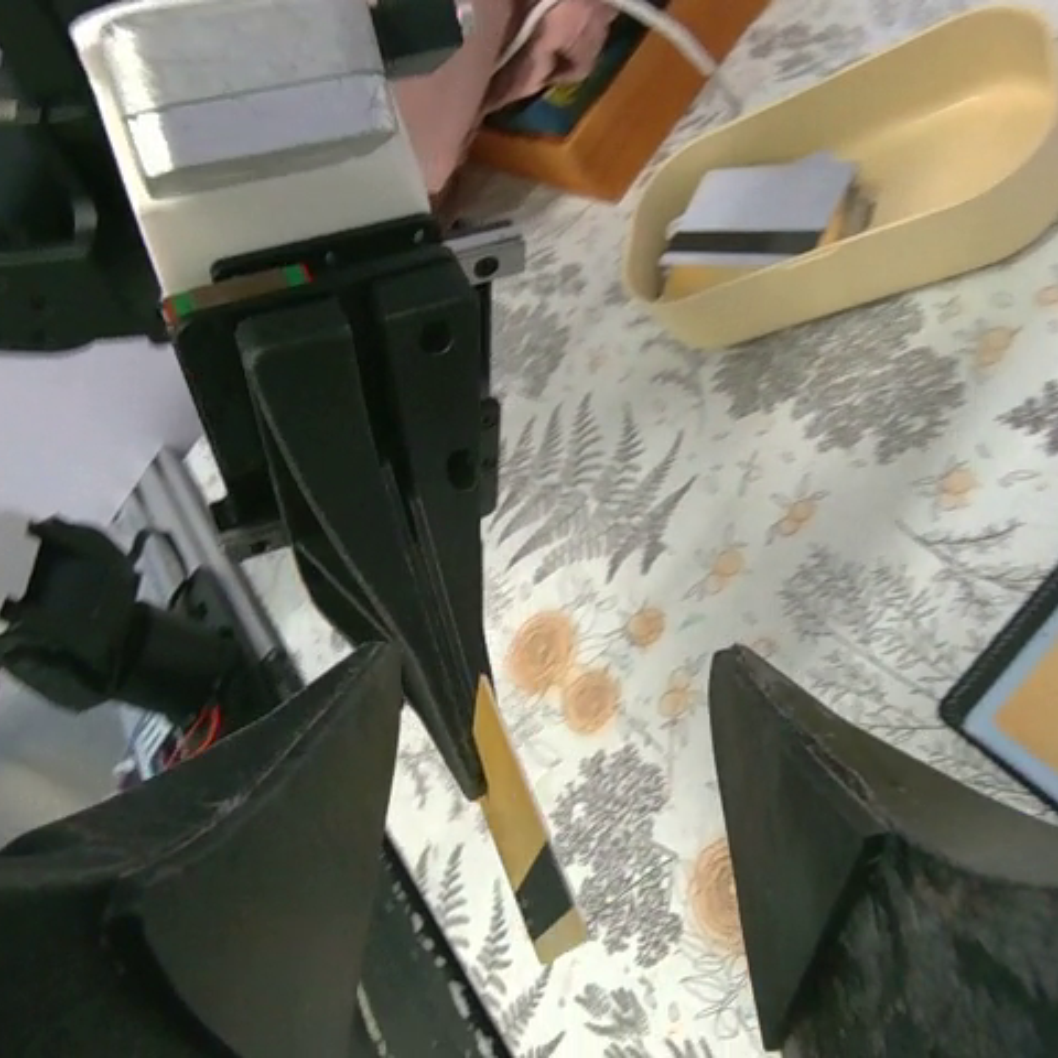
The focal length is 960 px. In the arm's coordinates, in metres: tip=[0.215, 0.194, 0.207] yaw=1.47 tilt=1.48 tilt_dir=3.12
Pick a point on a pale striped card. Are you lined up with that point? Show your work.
Pale striped card: at (750, 210)
Where the gripper would land if lowered vertically: (982, 888)
Gap right in the image ≈ -0.021 m
Gap up in the image ≈ 0.289 m
Image right, in the arm's axes = (cos(yaw), sin(yaw)) = (cos(1.47), sin(1.47)) = (0.101, 0.995)
Image up, in the arm's axes = (-sin(yaw), cos(yaw)) = (-0.995, 0.101)
Move = gap right · image right + gap up · image up = -0.021 · (0.101, 0.995) + 0.289 · (-0.995, 0.101) = (-0.290, 0.008) m
Target = tip + move = (0.215, 0.194) + (-0.290, 0.008) = (-0.075, 0.202) m
Length of the move = √((-0.290)² + 0.008²) = 0.290 m
Lined up (within 0.02 m)? 0.290 ≥ 0.02, so no
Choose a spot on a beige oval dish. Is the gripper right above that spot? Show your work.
Beige oval dish: at (1028, 166)
Where the gripper would land if lowered vertically: (982, 888)
Gap right in the image ≈ 0.084 m
Gap up in the image ≈ 0.224 m
Image right, in the arm's axes = (cos(yaw), sin(yaw)) = (cos(1.47), sin(1.47)) = (0.101, 0.995)
Image up, in the arm's axes = (-sin(yaw), cos(yaw)) = (-0.995, 0.101)
Move = gap right · image right + gap up · image up = 0.084 · (0.101, 0.995) + 0.224 · (-0.995, 0.101) = (-0.214, 0.106) m
Target = tip + move = (0.215, 0.194) + (-0.214, 0.106) = (0.001, 0.300) m
Length of the move = √((-0.214)² + 0.106²) = 0.239 m
Lined up (within 0.02 m)? 0.239 ≥ 0.02, so no
